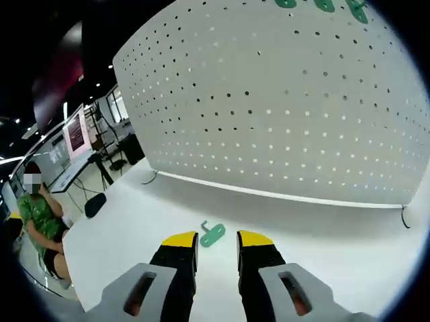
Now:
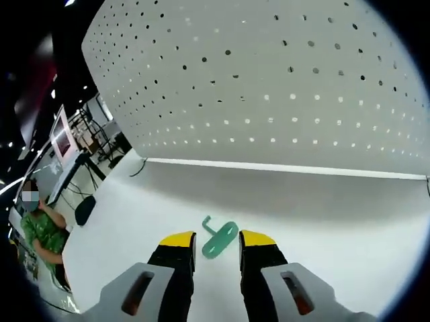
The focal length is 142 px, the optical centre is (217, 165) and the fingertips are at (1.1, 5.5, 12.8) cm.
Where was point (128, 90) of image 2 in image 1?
[150, 106]
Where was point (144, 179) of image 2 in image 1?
[154, 188]
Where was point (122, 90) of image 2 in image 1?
[145, 105]
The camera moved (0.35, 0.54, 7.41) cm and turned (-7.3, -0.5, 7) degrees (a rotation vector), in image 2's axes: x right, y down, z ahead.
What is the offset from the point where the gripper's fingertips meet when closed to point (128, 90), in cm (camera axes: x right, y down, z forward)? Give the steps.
In image 1: (150, 106)
Lens distortion: too large to triangulate
Depth by eye ≈ 17.5 cm
Right of the camera ≈ -14.6 cm
Down from the camera ≈ -12.5 cm
From the fingertips = (right, down, depth) - fingertips = (-14.6, -12.5, 17.5) - (1.1, 5.5, 12.8) = (-15.7, -18.0, 4.7) cm
Is that point where the fingertips would close? no
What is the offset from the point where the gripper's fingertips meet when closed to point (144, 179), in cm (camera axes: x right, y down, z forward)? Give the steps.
In image 1: (154, 188)
Lens distortion: too large to triangulate
Depth by eye ≈ 27.1 cm
Right of the camera ≈ -15.5 cm
Down from the camera ≈ 2.9 cm
From the fingertips = (right, down, depth) - fingertips = (-15.5, 2.9, 27.1) - (1.1, 5.5, 12.8) = (-16.6, -2.6, 14.3) cm
Is that point where the fingertips would close? no
